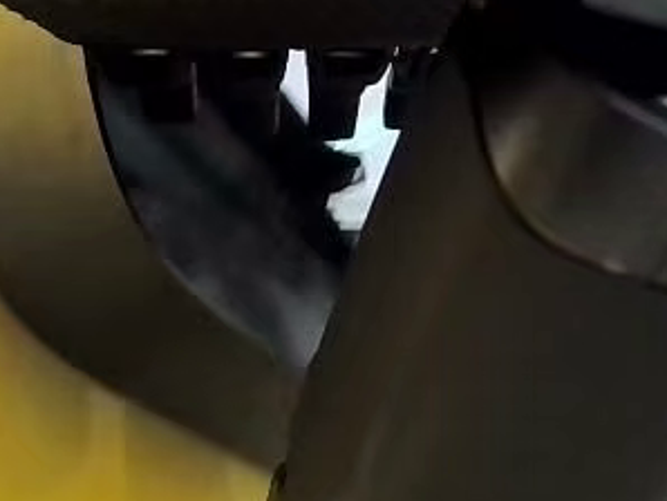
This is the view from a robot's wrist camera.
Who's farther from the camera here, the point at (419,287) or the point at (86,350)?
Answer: point at (86,350)
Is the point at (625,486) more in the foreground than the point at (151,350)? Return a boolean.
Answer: true
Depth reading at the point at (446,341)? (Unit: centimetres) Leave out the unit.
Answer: 6.3
